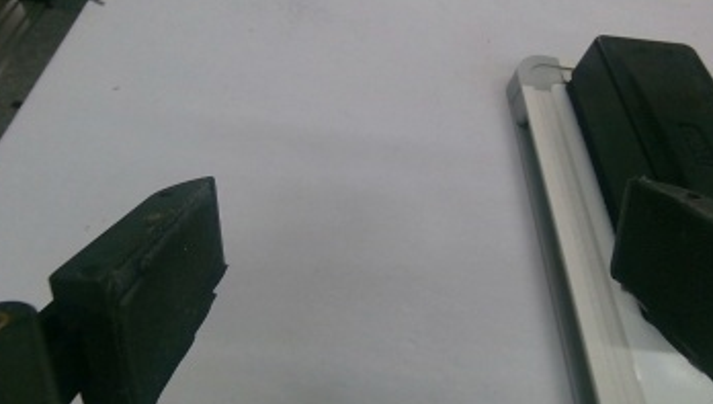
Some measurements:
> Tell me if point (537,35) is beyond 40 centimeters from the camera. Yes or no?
no
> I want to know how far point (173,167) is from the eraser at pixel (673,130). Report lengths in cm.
19.4
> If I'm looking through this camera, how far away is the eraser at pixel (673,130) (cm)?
16.6
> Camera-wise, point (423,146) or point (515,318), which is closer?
point (515,318)
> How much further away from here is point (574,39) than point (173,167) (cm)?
8.5
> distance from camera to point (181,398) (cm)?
13.2
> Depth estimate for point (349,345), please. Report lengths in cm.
14.6
